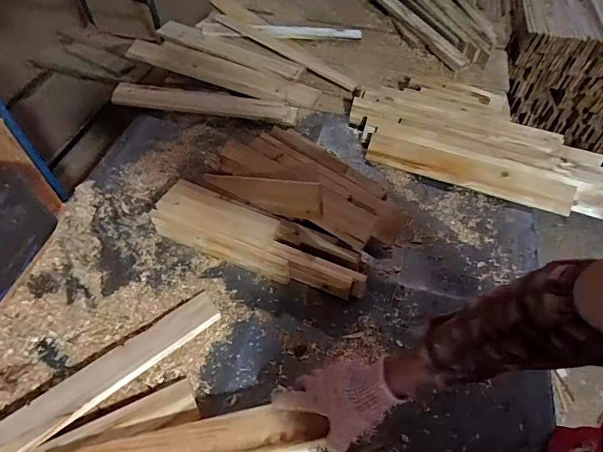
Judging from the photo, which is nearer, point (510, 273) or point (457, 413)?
point (457, 413)

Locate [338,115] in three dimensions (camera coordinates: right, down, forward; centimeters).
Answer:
(10.0, -29.3, 107.6)

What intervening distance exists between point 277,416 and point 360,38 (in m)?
1.117

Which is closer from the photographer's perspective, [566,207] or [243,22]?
[566,207]

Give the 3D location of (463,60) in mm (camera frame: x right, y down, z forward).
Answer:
(453, -464, 1122)

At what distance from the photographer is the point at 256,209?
799mm

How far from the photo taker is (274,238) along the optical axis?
0.760 m

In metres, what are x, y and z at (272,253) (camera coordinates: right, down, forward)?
(-0.051, 0.049, 0.729)

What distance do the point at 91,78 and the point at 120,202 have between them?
4.623ft

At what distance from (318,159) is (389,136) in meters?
0.207

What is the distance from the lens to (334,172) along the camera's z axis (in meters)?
0.846

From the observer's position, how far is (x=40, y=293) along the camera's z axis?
0.762 meters

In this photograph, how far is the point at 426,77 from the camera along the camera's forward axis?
108.7 cm

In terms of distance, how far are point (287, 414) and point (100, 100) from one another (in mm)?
1916

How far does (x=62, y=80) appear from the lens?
6.569 ft

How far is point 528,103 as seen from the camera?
1540 mm

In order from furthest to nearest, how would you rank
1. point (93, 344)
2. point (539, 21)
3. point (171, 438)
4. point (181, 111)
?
point (539, 21) → point (181, 111) → point (93, 344) → point (171, 438)

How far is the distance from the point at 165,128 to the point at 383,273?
0.662 meters

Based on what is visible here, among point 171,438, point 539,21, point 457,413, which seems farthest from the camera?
point 539,21

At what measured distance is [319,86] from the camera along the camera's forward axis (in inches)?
44.55

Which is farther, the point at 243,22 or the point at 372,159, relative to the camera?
the point at 243,22

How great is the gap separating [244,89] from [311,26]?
1.223 feet

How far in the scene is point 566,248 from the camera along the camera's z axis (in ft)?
5.379
